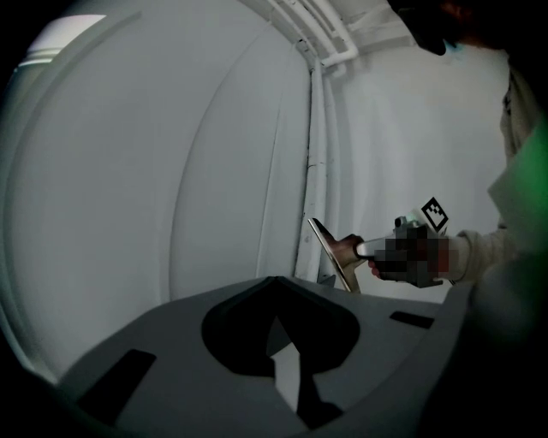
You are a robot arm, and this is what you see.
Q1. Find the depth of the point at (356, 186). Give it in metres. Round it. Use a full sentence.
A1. Relative to the camera, the point at (356, 186) sits at a depth of 0.84 metres.

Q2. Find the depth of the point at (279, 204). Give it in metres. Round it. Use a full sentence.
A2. Relative to the camera, the point at (279, 204) sits at a depth of 0.50 metres.

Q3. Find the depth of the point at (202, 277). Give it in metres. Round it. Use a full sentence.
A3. Relative to the camera, the point at (202, 277) sits at a depth of 0.30 metres.

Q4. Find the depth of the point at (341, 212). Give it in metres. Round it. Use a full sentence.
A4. Relative to the camera, the point at (341, 212) sits at a depth of 0.85 metres.

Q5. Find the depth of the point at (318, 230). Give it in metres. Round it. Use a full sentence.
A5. Relative to the camera, the point at (318, 230) sits at a depth of 0.23 metres.

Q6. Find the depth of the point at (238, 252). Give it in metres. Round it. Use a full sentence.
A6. Relative to the camera, the point at (238, 252) sits at a depth of 0.38 metres.

